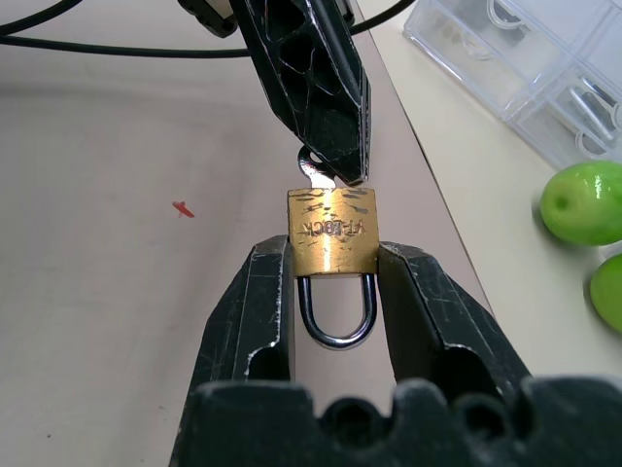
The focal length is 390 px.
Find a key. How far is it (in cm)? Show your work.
Position in the image: (313, 175)
Opposite edges: (297, 156), (330, 189)
Size in pixels = sqrt((330 - 297)^2 + (189 - 156)^2) = 47 px
True size ≈ 1.5 cm
Distance from the camera = focal length * true size / size in pixels = 390 * 1.5 / 47 = 12.4 cm
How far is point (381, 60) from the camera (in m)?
0.386
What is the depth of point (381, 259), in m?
0.105
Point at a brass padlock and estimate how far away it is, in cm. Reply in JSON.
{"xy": [330, 231], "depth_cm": 10.9}
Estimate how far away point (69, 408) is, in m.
0.179
